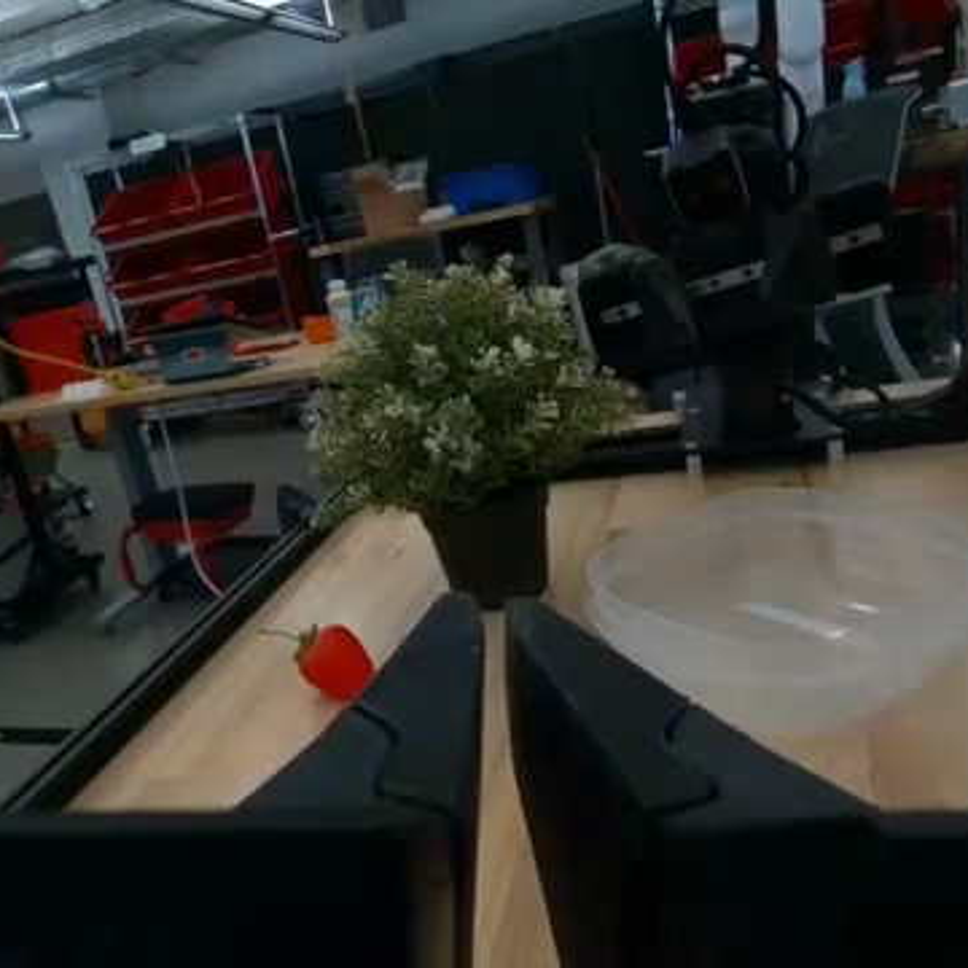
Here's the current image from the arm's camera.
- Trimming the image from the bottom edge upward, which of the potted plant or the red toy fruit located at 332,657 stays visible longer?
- the potted plant
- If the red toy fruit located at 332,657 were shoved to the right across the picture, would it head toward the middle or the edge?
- the middle
